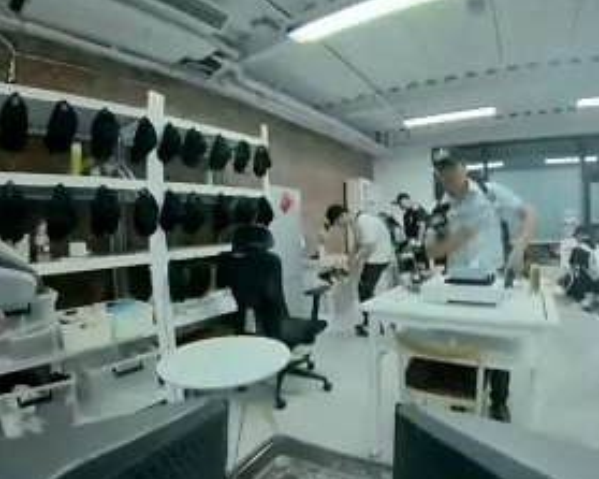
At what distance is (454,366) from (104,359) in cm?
175.4

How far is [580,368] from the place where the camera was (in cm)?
181.1

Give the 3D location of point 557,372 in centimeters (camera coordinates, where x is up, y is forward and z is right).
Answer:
(-96.2, 183.9, 186.0)

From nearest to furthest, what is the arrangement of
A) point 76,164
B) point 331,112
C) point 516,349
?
point 516,349 → point 76,164 → point 331,112

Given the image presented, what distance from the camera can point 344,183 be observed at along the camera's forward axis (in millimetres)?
4836

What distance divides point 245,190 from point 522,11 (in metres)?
2.64

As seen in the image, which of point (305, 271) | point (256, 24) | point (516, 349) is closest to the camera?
point (516, 349)

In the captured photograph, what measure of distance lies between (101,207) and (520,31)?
3.43m

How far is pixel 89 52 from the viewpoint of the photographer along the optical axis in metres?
1.94

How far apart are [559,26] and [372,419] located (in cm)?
332.3

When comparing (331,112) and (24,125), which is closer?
(24,125)

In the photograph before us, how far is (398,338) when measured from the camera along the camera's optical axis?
4.239 ft

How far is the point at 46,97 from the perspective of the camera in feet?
4.12

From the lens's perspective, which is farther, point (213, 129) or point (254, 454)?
point (213, 129)

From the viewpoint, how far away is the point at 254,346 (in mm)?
1265

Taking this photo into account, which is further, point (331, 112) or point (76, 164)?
point (331, 112)

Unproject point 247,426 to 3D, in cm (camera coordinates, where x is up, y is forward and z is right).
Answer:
(-106.6, 167.5, -30.1)

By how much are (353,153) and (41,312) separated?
185.53 inches

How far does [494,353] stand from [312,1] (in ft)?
8.35

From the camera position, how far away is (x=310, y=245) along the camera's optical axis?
4097 mm

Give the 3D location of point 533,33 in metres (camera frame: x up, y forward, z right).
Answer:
(1.844, 2.175, 2.046)

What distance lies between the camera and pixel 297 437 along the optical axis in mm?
1565

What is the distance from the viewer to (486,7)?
1980 mm
